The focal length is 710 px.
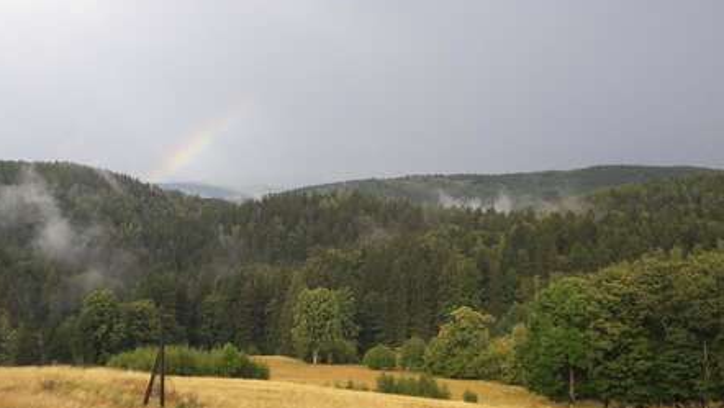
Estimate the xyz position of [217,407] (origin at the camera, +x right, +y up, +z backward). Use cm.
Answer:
(-438, -616, -2177)

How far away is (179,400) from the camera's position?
22439mm

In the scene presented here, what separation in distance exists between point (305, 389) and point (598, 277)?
33.1 m

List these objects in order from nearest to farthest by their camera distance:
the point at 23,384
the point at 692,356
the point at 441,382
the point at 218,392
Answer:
1. the point at 23,384
2. the point at 218,392
3. the point at 692,356
4. the point at 441,382

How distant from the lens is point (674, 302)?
56.6 meters

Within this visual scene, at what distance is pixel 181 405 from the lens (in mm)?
21161

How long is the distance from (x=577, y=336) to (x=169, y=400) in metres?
41.1

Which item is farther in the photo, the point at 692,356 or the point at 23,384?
the point at 692,356

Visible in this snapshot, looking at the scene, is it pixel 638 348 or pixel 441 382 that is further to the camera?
pixel 441 382

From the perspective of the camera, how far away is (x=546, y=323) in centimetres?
5953

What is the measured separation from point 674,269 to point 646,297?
14.2 feet

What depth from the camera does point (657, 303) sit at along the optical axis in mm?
57528

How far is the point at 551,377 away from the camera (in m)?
57.8

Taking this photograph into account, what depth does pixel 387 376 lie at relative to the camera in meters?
56.9

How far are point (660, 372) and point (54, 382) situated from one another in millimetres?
45952

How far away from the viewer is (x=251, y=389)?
118ft

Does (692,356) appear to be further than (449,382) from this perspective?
No

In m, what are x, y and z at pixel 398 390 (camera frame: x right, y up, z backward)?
(2.80, -14.02, -53.48)

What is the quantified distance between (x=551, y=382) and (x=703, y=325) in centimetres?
1265

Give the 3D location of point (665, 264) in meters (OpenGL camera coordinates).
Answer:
(26.34, -5.25, -60.93)

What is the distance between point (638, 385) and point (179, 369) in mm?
37834

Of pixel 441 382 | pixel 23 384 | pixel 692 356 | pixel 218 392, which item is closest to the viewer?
pixel 23 384

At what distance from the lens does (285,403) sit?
26113 millimetres
